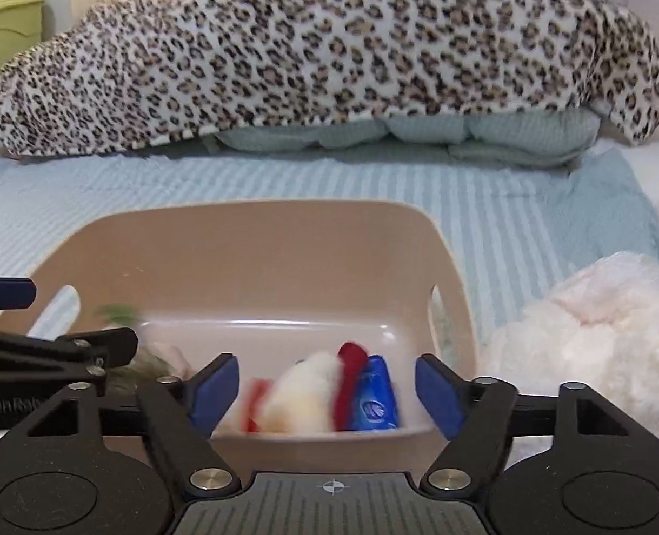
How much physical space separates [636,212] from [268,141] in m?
0.58

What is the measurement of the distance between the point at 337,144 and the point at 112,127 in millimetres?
428

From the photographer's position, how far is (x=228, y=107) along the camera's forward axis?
607mm

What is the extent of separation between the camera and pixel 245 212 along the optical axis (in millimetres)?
310

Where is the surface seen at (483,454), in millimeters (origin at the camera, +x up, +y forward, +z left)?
(-33, 63, -27)

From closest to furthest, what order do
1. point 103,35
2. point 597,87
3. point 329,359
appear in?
point 329,359
point 597,87
point 103,35

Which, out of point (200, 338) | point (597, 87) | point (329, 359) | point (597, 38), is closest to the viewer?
point (329, 359)

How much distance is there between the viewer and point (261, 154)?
66.4cm

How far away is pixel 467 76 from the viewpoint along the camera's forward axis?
0.52 meters

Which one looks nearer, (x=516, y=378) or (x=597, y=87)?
(x=516, y=378)

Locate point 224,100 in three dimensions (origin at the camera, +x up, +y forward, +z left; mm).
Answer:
(271, 601, 171)

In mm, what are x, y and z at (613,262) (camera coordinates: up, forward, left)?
(4, 224, -192)

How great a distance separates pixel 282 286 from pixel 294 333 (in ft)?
0.14

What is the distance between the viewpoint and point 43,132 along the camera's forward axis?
2.218 ft

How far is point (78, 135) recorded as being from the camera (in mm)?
673

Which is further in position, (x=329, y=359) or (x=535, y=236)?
(x=535, y=236)

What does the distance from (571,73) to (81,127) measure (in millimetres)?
874

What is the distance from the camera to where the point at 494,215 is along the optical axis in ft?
1.60

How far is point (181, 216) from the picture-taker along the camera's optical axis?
312mm

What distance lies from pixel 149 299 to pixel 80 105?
0.56 metres

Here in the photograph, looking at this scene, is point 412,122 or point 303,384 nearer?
point 303,384

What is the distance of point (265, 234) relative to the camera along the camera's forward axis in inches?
12.54

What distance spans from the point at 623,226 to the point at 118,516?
1.892 feet
